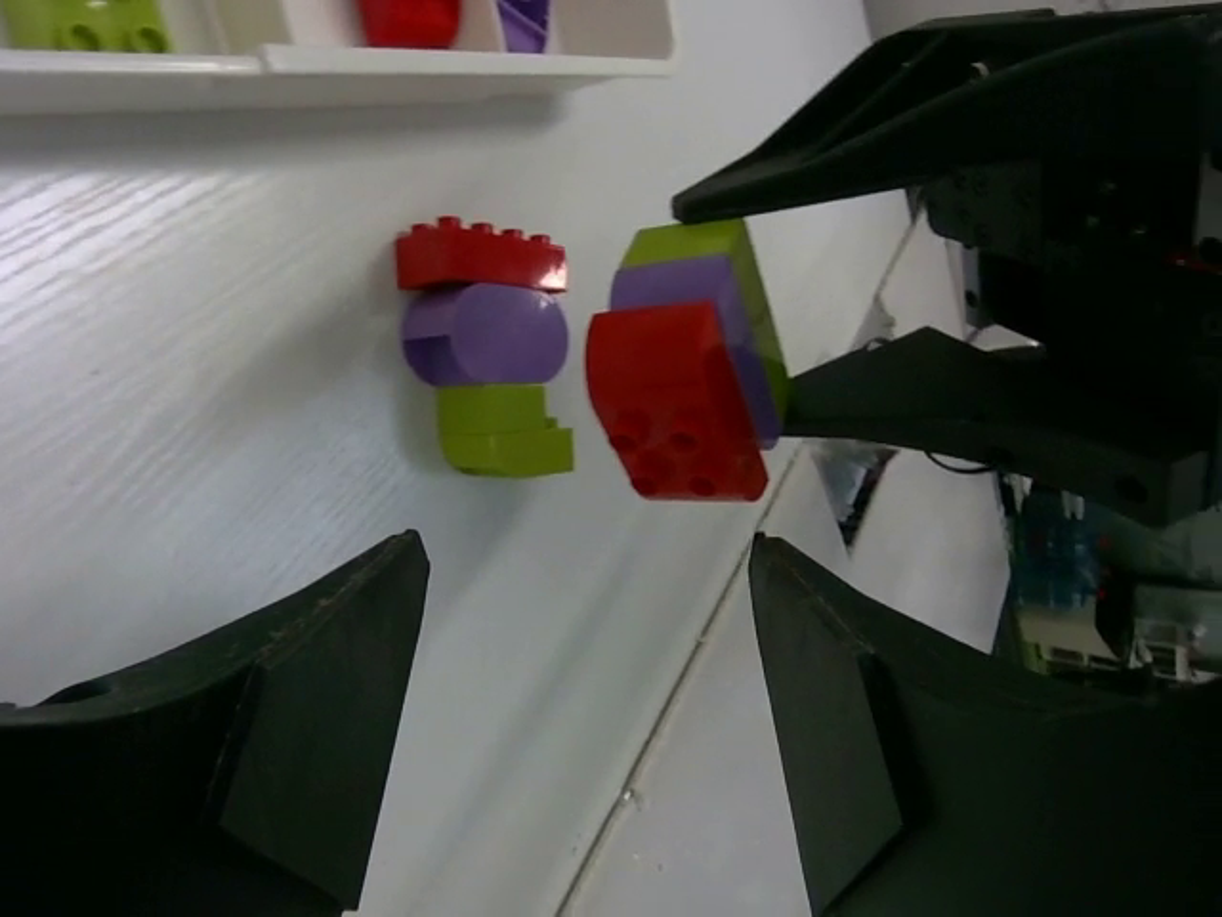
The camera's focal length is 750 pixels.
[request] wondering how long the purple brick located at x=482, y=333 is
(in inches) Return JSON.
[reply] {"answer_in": 2.7}
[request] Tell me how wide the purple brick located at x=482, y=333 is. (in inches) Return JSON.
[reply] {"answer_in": 1.4}
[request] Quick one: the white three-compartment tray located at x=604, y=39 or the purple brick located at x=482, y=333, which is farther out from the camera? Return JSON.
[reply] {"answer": "white three-compartment tray"}
